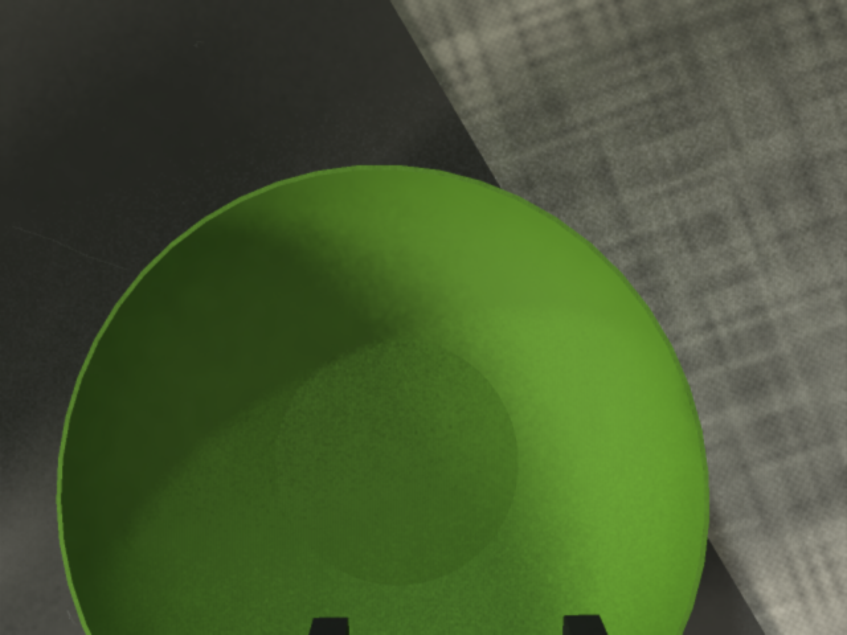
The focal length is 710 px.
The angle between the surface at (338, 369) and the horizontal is 0°.
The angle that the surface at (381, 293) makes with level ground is 31°.
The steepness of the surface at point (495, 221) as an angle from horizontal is 69°.
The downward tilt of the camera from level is 84°.
